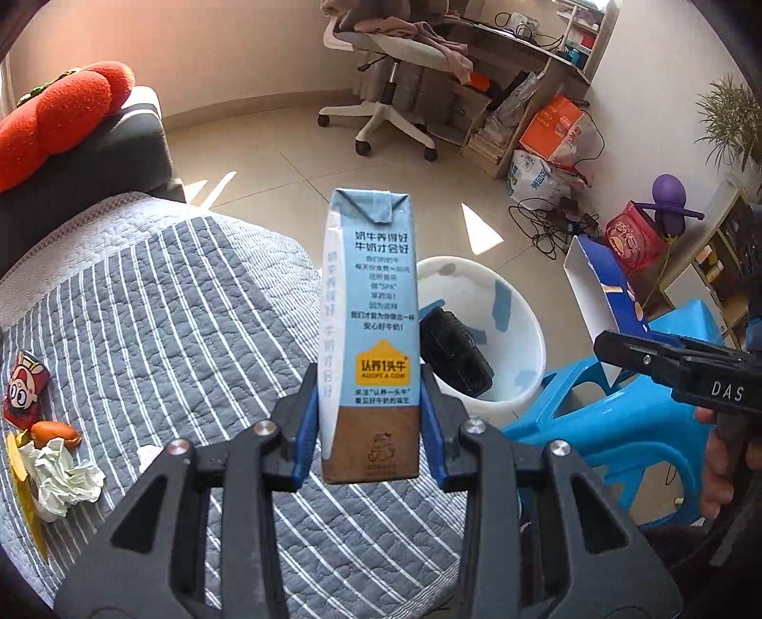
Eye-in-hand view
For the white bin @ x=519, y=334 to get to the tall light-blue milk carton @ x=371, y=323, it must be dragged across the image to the left.
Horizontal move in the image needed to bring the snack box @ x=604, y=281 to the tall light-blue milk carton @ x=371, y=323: left.
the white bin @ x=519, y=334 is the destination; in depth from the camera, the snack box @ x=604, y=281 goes farther
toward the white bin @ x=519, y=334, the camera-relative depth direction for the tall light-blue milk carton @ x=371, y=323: farther
